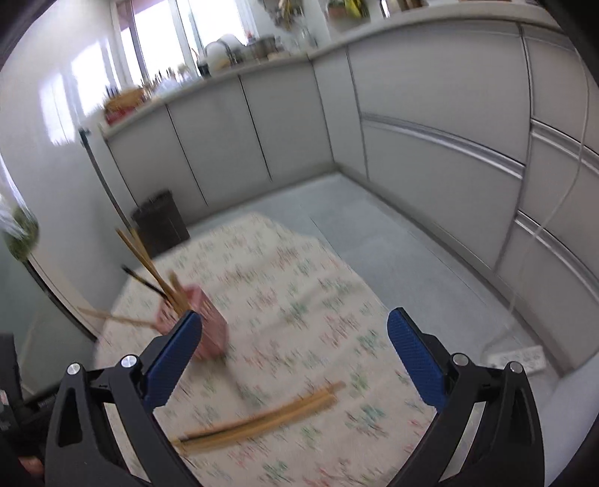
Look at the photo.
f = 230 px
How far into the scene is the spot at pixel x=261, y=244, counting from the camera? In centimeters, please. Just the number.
52.4
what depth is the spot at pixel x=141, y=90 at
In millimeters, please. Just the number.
876
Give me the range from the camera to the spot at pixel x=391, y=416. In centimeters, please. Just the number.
20.6
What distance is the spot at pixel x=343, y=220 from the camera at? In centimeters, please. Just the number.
100.7
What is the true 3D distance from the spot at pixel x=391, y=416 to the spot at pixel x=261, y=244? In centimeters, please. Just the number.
42.8
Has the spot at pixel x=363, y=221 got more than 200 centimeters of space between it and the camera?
no
